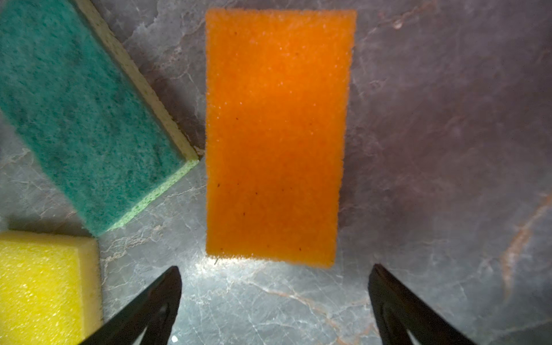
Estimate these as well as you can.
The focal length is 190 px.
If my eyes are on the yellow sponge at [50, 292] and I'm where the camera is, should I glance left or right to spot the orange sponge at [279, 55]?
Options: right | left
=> right
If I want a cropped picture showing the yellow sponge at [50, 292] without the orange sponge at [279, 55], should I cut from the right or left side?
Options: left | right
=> right
